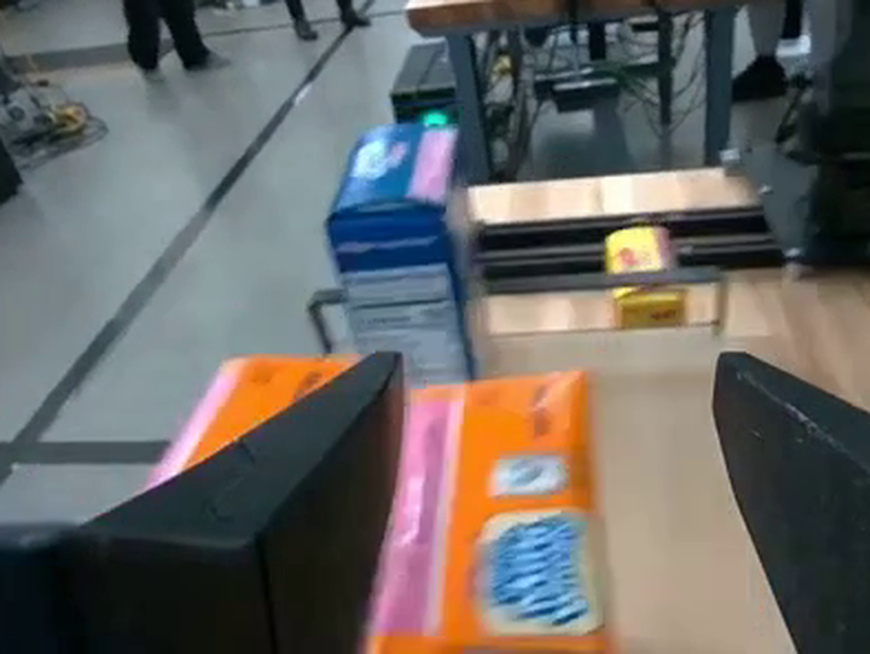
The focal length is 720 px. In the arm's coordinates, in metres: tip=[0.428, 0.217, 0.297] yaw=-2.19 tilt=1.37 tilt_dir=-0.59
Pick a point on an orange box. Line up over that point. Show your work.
Orange box: at (500, 520)
Going straight down, the gripper lands at: (593, 525)
Error right in the image ~ -0.017 m
Error up in the image ~ 0.003 m
Image right, in the arm's axes = (cos(yaw), sin(yaw)) = (cos(-2.19), sin(-2.19)) = (-0.580, -0.814)
Image up, in the arm's axes = (-sin(yaw), cos(yaw)) = (0.814, -0.580)
Move = error right * image right + error up * image up = -0.017 * (-0.580, -0.814) + 0.003 * (0.814, -0.580) = (0.012, 0.012) m
New position = tip + move = (0.428, 0.217) + (0.012, 0.012) = (0.440, 0.229) m
Length of the move = sqrt(0.012**2 + 0.012**2) = 0.017 m
Lined up to begin with (within 0.02 m)? 0.017 < 0.02, so yes
